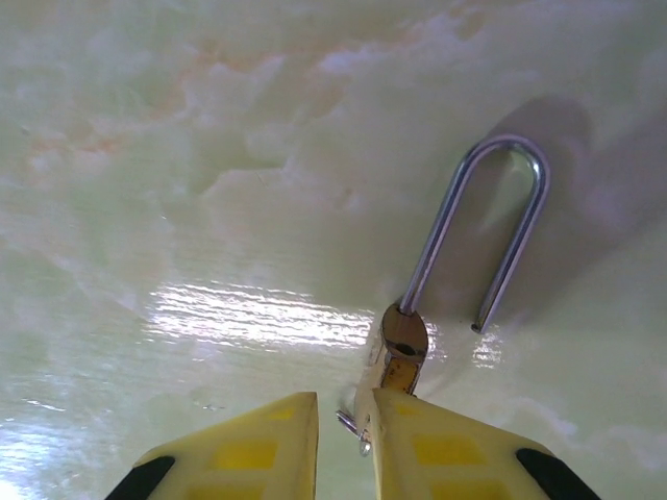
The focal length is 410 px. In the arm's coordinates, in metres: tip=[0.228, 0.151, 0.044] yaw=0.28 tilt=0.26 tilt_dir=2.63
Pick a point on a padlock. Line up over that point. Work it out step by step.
Padlock: at (403, 340)
Spot straight below the gripper: (362, 341)
Offset right in the picture ≈ 0.013 m
Offset up in the picture ≈ 0.009 m
Picture right, in the arm's axes = (cos(yaw), sin(yaw)) = (cos(0.28), sin(0.28)) = (0.961, 0.276)
Picture up, in the arm's axes = (-sin(yaw), cos(yaw)) = (-0.276, 0.961)
Move = offset right * picture right + offset up * picture up = 0.013 * (0.961, 0.276) + 0.009 * (-0.276, 0.961) = (0.010, 0.012) m
New position = tip + move = (0.228, 0.151) + (0.010, 0.012) = (0.238, 0.163) m
Length of the move = sqrt(0.010^2 + 0.012^2) = 0.016 m
Lined up already (within 0.02 m)? 0.016 < 0.02, so yes
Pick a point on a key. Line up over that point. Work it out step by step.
Key: at (355, 424)
Spot straight below the gripper: (362, 341)
Offset right in the picture ≈ -0.003 m
Offset up in the picture ≈ -0.030 m
Picture right, in the arm's axes = (cos(yaw), sin(yaw)) = (cos(0.28), sin(0.28)) = (0.961, 0.276)
Picture up, in the arm's axes = (-sin(yaw), cos(yaw)) = (-0.276, 0.961)
Move = offset right * picture right + offset up * picture up = -0.003 * (0.961, 0.276) + (-0.030) * (-0.276, 0.961) = (0.005, -0.030) m
New position = tip + move = (0.228, 0.151) + (0.005, -0.030) = (0.233, 0.121) m
Length of the move = sqrt(0.005^2 + (-0.030)^2) = 0.030 m
Lined up already (within 0.02 m)? 0.030 >= 0.02, so no
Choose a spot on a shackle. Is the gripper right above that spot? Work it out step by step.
Shackle: at (507, 140)
Spot straight below the gripper: (362, 341)
Offset right in the picture ≈ 0.039 m
Offset up in the picture ≈ 0.059 m
Picture right, in the arm's axes = (cos(yaw), sin(yaw)) = (cos(0.28), sin(0.28)) = (0.961, 0.276)
Picture up, in the arm's axes = (-sin(yaw), cos(yaw)) = (-0.276, 0.961)
Move = offset right * picture right + offset up * picture up = 0.039 * (0.961, 0.276) + 0.059 * (-0.276, 0.961) = (0.021, 0.067) m
New position = tip + move = (0.228, 0.151) + (0.021, 0.067) = (0.249, 0.218) m
Length of the move = sqrt(0.021^2 + 0.067^2) = 0.070 m
Lined up (within 0.02 m)? 0.070 >= 0.02, so no
